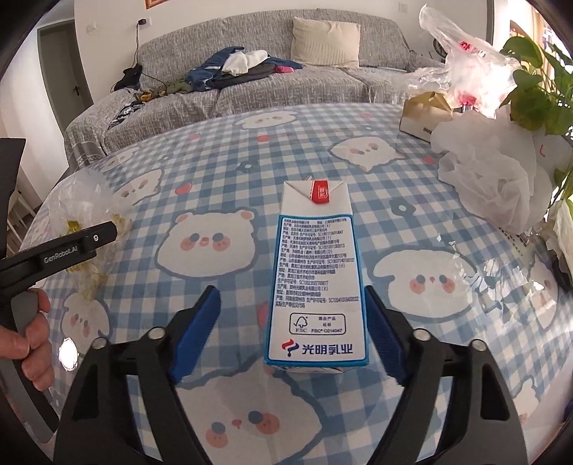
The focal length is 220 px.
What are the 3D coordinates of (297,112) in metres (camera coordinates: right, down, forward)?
(0.010, -0.232, 0.382)

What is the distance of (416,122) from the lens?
0.971ft

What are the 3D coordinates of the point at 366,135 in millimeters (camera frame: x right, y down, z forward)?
(120, -157, 315)

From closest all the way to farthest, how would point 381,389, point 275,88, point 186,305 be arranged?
1. point 381,389
2. point 186,305
3. point 275,88

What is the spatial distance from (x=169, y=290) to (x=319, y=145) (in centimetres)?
25.9

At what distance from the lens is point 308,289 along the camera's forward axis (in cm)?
9.3

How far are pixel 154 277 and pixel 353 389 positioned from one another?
0.610 ft

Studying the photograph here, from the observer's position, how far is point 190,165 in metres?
0.284

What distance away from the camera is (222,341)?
138mm

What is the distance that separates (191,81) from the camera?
2.749 ft

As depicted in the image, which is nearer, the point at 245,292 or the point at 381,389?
the point at 381,389

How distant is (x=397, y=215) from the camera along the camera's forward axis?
20.3 centimetres

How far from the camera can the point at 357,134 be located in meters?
0.315

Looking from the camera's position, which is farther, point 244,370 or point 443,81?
point 443,81

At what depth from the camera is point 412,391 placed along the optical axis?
0.146ft

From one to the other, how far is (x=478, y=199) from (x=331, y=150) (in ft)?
0.683

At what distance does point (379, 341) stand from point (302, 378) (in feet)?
0.214
